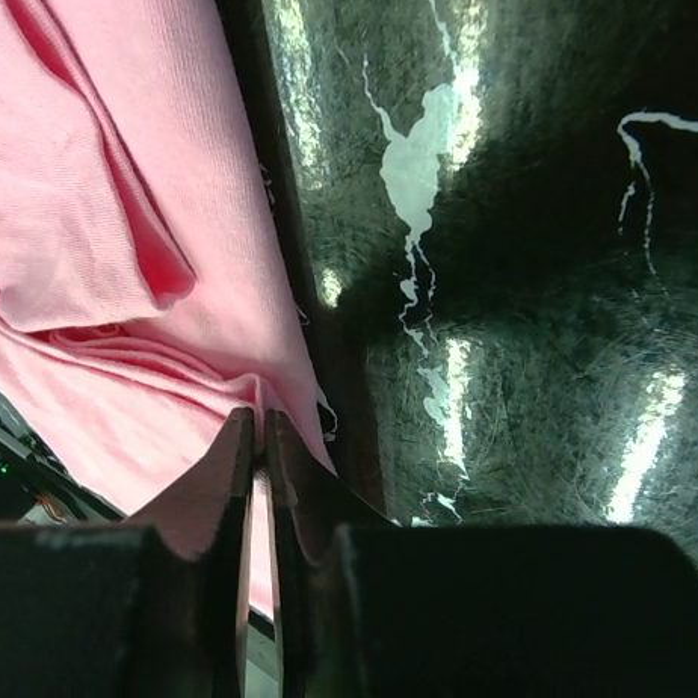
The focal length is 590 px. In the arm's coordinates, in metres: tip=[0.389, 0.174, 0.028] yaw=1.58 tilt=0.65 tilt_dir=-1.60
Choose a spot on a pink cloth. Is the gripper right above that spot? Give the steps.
Pink cloth: at (53, 123)
Spot straight below the gripper: (284, 390)
Gap right in the image: about -0.062 m
Gap up in the image: about 0.057 m
Image right, in the arm's axes = (cos(yaw), sin(yaw)) = (cos(1.58), sin(1.58)) = (-0.009, 1.000)
Image up, in the arm's axes = (-sin(yaw), cos(yaw)) = (-1.000, -0.009)
Move = gap right * image right + gap up * image up = -0.062 * (-0.009, 1.000) + 0.057 * (-1.000, -0.009) = (-0.056, -0.063) m
New position = tip + move = (0.389, 0.174) + (-0.056, -0.063) = (0.333, 0.111) m
Distance to move = sqrt((-0.056)^2 + (-0.063)^2) = 0.084 m
Lined up (within 0.02 m)? 0.084 >= 0.02, so no
